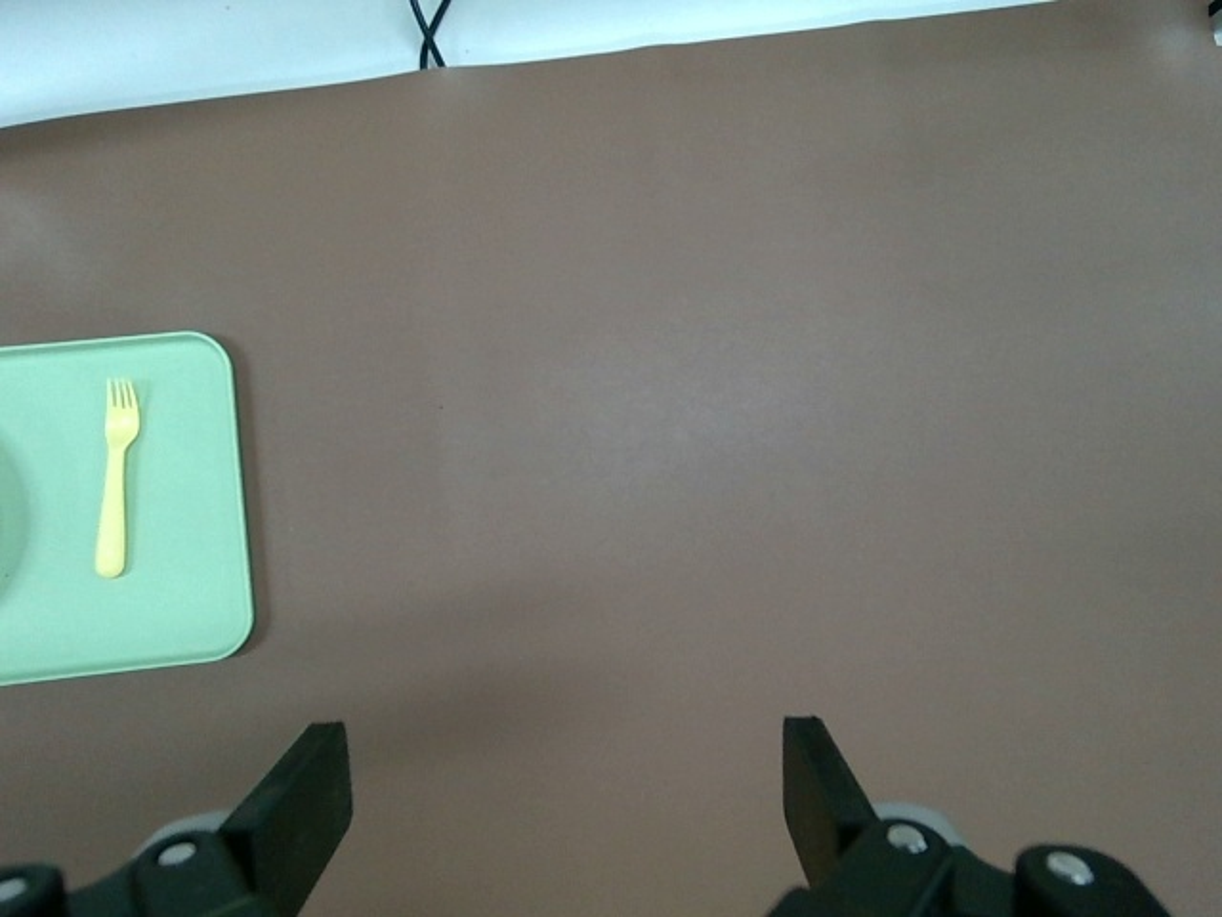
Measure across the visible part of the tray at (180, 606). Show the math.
True size ≈ 26.4 cm
Opposite edges: (100, 341), (129, 668)
Size in pixels = √((129 - 100)² + (668 - 341)²) = 328 px
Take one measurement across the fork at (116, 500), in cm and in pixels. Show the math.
True size ≈ 15.9 cm
Opposite edges: (111, 578), (125, 380)
Size in pixels = √((125 - 111)² + (578 - 380)²) = 198 px
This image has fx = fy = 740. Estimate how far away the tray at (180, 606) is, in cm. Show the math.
Distance = focal length · true size / size in pixels = 740 · 26.4 / 328 = 59.6 cm
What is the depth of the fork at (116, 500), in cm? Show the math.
Distance = focal length · true size / size in pixels = 740 · 15.9 / 198 = 59.4 cm
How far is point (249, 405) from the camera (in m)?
0.60
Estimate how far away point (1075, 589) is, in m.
0.63
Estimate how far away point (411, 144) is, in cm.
62.0
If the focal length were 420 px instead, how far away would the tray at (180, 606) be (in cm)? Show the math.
Distance = focal length · true size / size in pixels = 420 · 26.4 / 328 = 33.8 cm
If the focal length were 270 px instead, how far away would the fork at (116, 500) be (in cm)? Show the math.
Distance = focal length · true size / size in pixels = 270 · 15.9 / 198 = 21.7 cm
